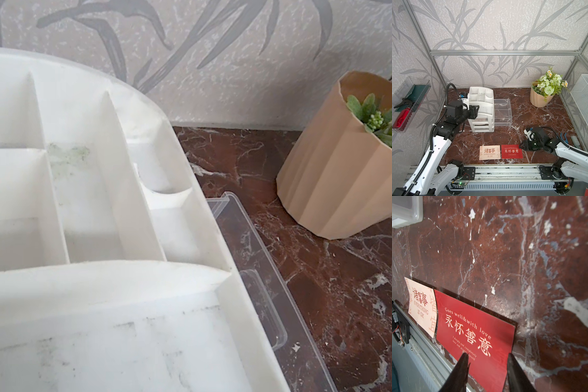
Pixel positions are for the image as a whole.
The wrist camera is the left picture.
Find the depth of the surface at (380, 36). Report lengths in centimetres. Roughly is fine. 78
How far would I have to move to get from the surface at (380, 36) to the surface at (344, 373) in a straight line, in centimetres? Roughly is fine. 59
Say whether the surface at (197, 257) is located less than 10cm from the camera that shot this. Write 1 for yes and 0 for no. 0
